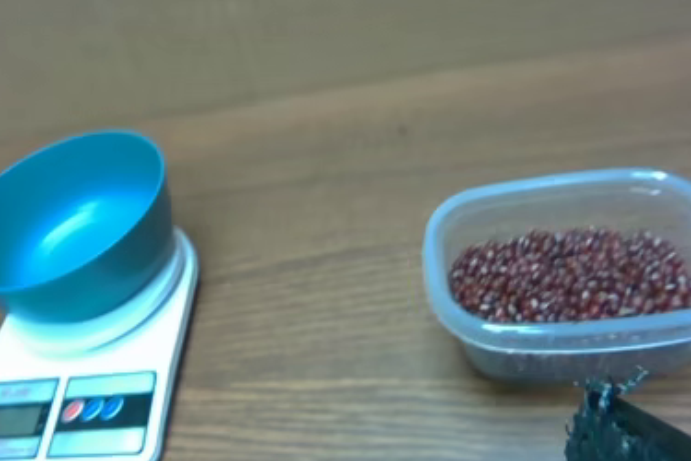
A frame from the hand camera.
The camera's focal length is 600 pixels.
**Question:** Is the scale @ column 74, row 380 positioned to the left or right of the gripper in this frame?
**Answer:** left

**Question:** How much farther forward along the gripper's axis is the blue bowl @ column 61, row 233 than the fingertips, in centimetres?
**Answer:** 36.7

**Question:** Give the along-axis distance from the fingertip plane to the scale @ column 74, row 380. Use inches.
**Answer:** 9.7

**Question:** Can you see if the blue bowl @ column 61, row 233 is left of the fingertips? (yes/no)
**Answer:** yes

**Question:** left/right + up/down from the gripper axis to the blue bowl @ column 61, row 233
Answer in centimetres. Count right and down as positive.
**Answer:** (-18.8, 16.0)

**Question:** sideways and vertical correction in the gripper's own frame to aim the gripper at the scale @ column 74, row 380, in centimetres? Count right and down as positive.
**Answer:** (-14.5, 21.0)

